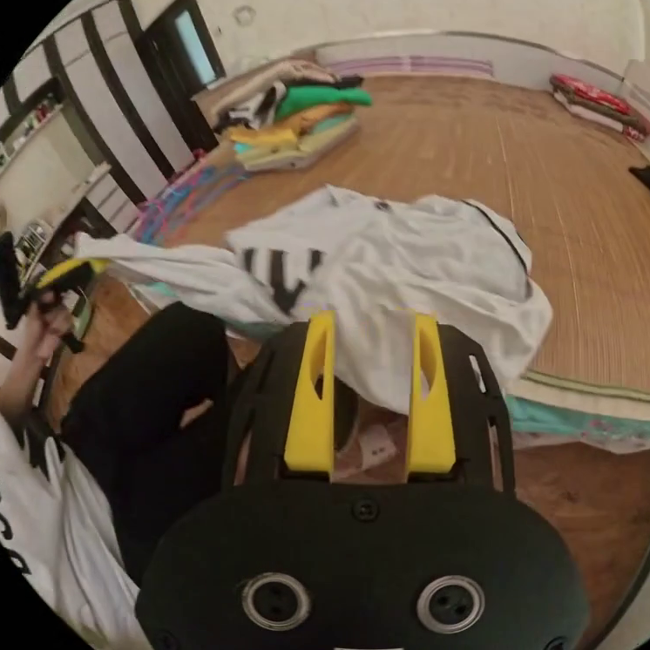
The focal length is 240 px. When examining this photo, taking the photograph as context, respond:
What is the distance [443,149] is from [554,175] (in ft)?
1.018

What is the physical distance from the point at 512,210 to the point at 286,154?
584 mm

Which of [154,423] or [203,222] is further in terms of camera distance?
[203,222]

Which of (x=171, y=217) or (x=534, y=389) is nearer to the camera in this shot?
(x=534, y=389)

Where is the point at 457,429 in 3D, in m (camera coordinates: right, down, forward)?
(0.038, 0.032, 0.062)

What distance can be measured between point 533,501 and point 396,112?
1.494 meters

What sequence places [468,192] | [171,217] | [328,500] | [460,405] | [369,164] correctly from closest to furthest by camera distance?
[328,500] → [460,405] → [468,192] → [369,164] → [171,217]

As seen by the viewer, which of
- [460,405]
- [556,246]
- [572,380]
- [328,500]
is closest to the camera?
[328,500]

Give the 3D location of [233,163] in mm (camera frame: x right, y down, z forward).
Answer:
(-361, -593, 770)

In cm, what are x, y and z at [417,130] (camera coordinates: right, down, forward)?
(27.5, -62.6, 59.0)

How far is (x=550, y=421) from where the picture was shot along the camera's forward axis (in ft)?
0.705

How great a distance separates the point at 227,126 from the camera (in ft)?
1.677

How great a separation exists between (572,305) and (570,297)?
0.014 meters

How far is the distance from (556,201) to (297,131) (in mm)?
632

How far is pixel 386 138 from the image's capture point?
0.592 m

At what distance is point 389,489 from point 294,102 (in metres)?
0.641

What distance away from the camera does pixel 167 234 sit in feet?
2.092

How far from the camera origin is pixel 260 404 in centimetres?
7.8

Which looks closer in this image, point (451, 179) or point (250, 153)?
point (451, 179)

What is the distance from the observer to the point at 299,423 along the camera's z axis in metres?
0.071

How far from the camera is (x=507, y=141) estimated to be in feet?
1.543

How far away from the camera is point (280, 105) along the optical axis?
0.407 meters

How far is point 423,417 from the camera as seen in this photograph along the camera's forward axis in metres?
0.067
